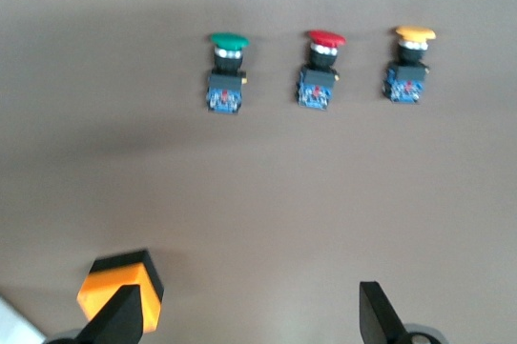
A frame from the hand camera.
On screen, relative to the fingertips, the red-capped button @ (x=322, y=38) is higher.
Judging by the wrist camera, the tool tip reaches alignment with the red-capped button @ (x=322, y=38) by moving up.
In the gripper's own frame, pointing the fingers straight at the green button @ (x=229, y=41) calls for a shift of 3.1 centimeters left and 14.6 centimeters up.
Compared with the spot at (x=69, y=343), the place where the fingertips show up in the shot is higher.
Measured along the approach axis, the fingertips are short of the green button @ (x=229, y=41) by 21.2 centimeters.
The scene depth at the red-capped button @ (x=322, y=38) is 36.7 centimeters.
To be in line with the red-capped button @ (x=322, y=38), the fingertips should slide 6.1 centimeters right.
